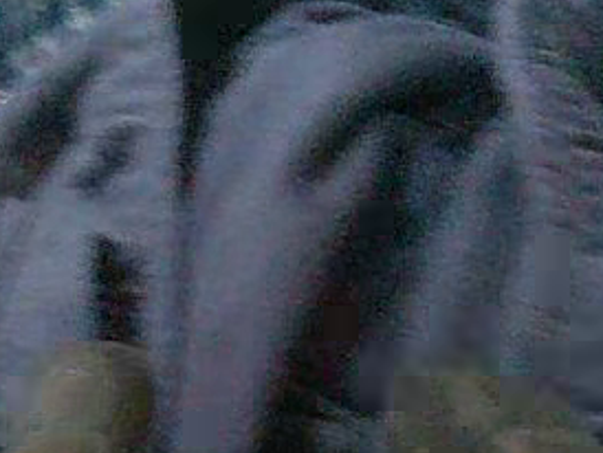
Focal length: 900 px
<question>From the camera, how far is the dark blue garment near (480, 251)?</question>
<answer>I'd say 0.14 m.</answer>
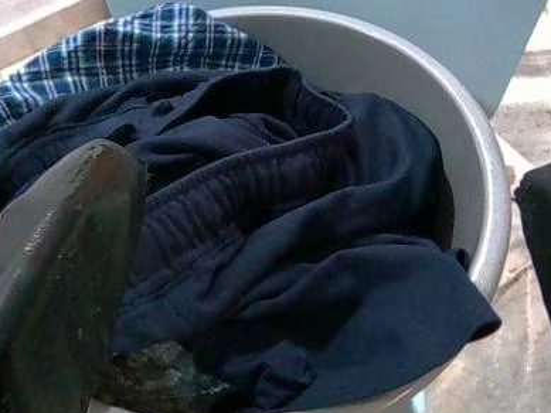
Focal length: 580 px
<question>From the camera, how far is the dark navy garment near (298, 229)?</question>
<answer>I'd say 0.32 m.</answer>
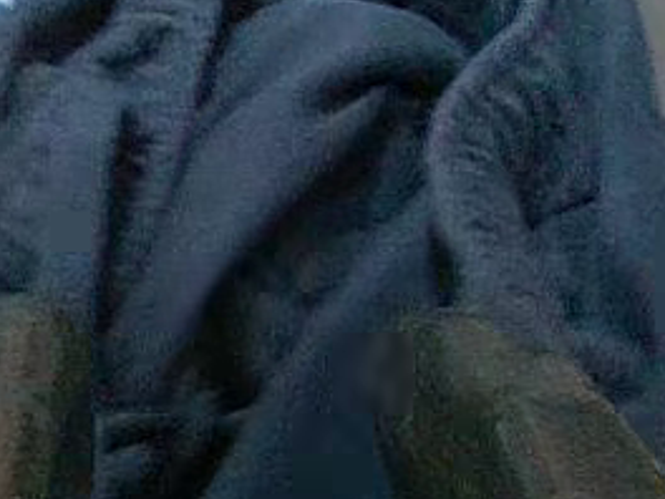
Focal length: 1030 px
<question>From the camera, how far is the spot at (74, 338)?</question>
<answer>I'd say 0.09 m.</answer>
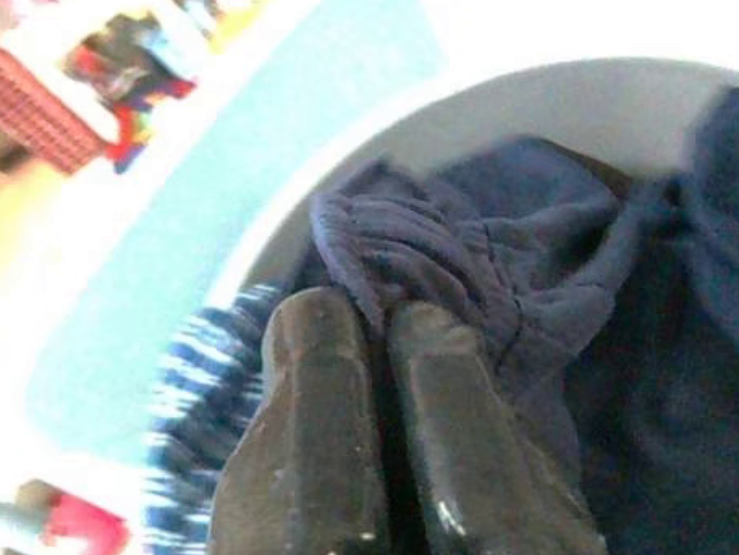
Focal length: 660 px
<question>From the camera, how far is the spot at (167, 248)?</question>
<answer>I'd say 0.40 m.</answer>
